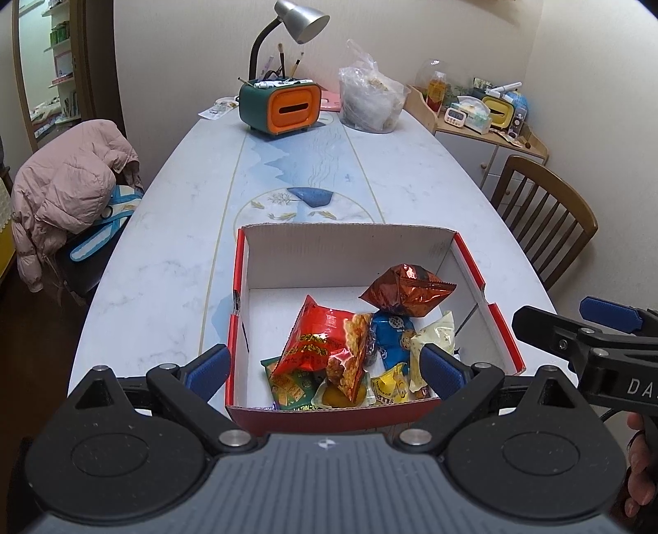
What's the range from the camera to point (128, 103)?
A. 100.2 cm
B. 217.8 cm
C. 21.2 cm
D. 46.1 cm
A. 100.2 cm
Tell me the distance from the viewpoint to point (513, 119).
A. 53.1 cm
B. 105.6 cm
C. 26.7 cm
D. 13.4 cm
B. 105.6 cm
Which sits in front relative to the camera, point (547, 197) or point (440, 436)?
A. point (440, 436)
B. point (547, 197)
A. point (440, 436)
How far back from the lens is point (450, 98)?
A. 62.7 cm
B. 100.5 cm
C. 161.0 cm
B. 100.5 cm
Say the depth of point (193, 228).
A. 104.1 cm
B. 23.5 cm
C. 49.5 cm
C. 49.5 cm
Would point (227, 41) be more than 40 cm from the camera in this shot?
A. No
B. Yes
B. Yes
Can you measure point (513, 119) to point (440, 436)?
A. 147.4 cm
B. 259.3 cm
A. 147.4 cm
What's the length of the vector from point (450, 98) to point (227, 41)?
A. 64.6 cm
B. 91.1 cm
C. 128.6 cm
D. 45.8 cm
B. 91.1 cm
